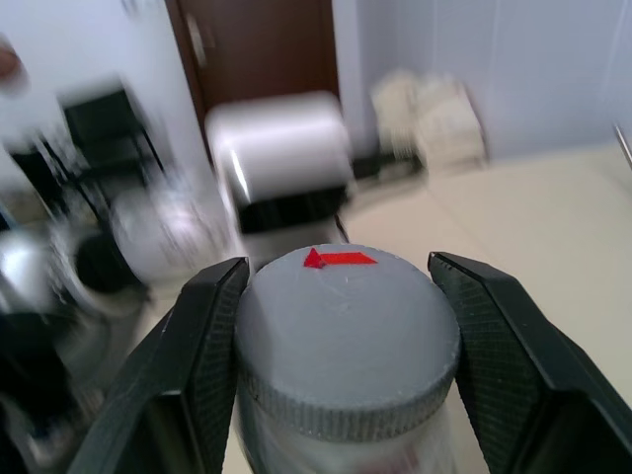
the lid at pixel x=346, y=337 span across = 4.4 cm
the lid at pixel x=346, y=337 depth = 7.5 cm
